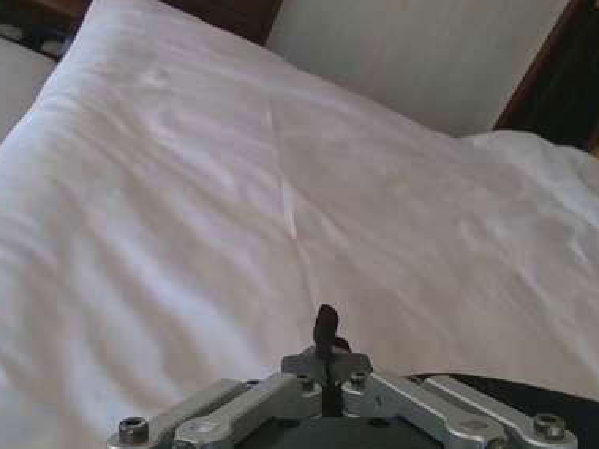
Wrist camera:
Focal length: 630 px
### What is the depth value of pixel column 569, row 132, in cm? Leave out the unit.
364.0

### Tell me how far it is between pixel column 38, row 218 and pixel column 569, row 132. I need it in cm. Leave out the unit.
364.9

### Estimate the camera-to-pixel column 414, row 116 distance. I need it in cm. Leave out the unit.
373.9

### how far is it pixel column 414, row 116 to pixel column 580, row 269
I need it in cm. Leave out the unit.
285.9

